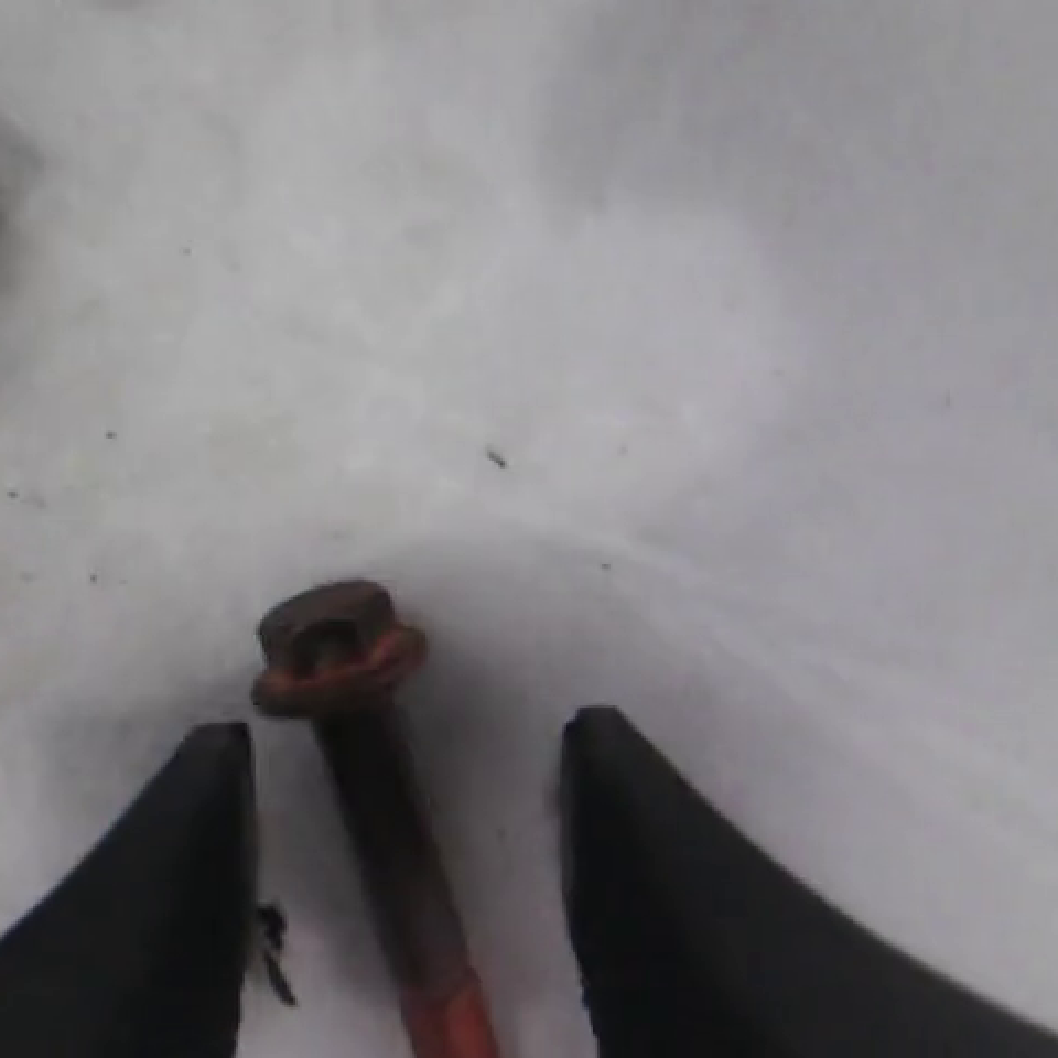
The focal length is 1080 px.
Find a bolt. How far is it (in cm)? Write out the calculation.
Location: (338, 644)
Edges: (325, 588), (393, 974)
Size in the image = sqrt((393 - 325)**2 + (974 - 588)**2) = 392 px
Real size ~ 4.9 cm
Depth = focal length * real size / size in the image = 1080 * 4.9 / 392 = 13.5 cm
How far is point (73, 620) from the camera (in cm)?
13.1
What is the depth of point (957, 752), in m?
0.134
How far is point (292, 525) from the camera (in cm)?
13.0
